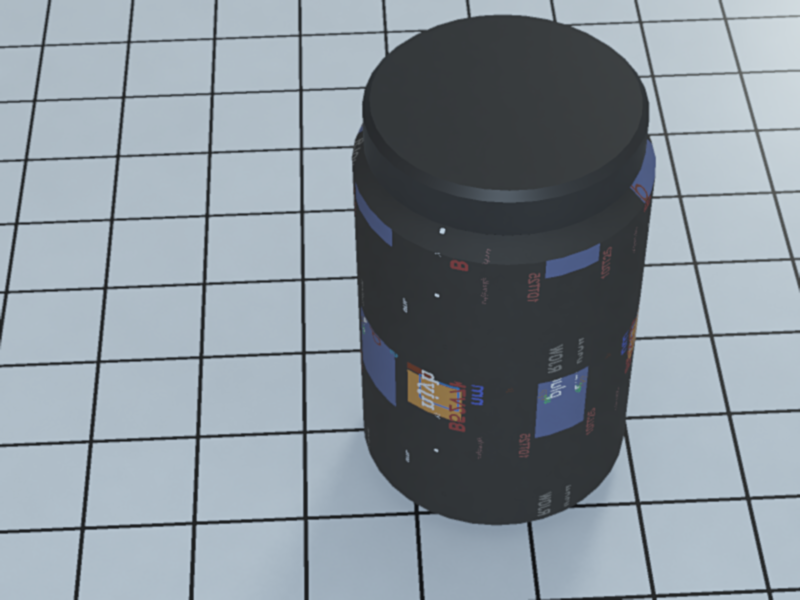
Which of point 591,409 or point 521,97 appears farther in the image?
point 591,409

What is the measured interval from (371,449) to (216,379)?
0.206ft

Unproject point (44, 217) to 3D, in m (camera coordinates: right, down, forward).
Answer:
(-0.123, -0.029, 0.616)

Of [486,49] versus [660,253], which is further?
[660,253]

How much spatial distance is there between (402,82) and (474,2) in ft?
0.822

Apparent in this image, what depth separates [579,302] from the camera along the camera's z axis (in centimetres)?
45.4

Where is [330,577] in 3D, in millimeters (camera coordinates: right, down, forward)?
(-20, 80, 511)

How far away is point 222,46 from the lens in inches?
26.78

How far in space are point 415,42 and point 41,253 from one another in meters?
0.193

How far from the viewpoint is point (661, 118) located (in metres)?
0.648

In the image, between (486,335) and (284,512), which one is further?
(284,512)

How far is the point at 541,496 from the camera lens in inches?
20.03

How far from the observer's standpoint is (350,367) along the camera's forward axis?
567 mm

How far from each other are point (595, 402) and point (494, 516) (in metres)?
0.048

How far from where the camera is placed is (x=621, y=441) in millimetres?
531

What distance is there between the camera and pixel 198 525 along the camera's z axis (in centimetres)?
52.5

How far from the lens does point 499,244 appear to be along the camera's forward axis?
43.8 cm

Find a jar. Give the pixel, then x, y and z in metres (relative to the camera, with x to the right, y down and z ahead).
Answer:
[500,263], at (0.025, -0.009, 0.438)
